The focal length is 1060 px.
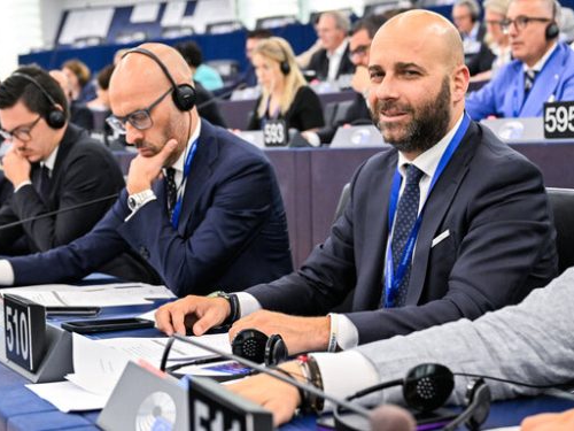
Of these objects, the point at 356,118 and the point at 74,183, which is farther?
the point at 356,118

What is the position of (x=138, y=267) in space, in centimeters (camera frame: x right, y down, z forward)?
(-42, 15, 300)

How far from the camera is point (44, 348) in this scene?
158 cm

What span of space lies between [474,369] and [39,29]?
16895 millimetres

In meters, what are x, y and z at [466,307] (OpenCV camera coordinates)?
(0.29, 0.15, 1.71)

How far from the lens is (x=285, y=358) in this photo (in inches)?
58.3

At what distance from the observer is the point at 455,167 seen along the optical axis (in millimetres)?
1921

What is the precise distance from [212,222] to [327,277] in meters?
0.44

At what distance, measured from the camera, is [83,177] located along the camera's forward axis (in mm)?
3221

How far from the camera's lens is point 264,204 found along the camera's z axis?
2593 mm

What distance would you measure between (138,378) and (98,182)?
2.08 metres

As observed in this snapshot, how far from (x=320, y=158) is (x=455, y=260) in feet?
9.14

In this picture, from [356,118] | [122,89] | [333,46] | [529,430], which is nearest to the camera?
[529,430]

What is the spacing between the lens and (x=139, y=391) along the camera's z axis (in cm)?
119

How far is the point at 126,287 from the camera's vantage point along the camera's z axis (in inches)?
100

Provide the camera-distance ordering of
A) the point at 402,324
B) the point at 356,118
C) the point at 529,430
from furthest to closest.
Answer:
the point at 356,118 → the point at 402,324 → the point at 529,430

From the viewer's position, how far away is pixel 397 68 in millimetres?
1982

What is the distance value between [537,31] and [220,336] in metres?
3.00

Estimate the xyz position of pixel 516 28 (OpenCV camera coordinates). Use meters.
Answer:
(0.96, -0.78, 4.44)

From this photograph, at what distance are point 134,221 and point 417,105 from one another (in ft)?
2.82

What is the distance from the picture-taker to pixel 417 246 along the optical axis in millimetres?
1895

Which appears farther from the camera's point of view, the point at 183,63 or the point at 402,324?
the point at 183,63

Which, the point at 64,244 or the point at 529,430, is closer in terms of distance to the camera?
the point at 529,430
